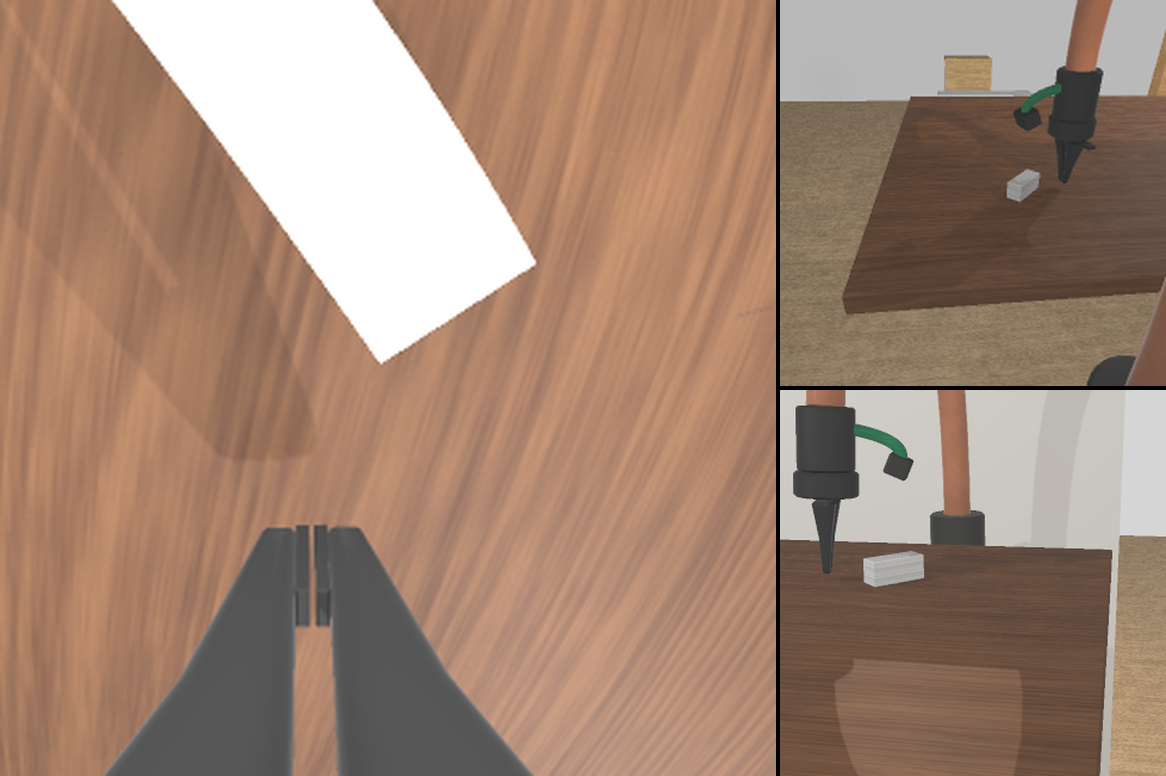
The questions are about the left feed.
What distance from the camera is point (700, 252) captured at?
13.0cm

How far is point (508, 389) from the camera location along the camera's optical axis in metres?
0.136

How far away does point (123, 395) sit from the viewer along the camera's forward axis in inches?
4.92

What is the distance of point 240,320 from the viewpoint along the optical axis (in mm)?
123

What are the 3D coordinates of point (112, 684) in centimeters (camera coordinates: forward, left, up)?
(15.6, 6.6, -7.4)

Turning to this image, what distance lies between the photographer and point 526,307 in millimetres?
129

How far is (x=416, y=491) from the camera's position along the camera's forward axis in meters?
0.143

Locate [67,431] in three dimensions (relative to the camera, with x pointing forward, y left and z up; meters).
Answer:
(0.126, 0.061, -0.009)

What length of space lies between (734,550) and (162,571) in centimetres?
13.9

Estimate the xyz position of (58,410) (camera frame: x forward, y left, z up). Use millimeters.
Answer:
(124, 62, -4)

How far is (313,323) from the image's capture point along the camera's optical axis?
0.409 ft

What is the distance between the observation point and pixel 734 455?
15.2cm

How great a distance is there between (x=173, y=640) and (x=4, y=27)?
0.434 ft

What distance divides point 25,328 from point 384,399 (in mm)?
68

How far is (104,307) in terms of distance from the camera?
118 mm
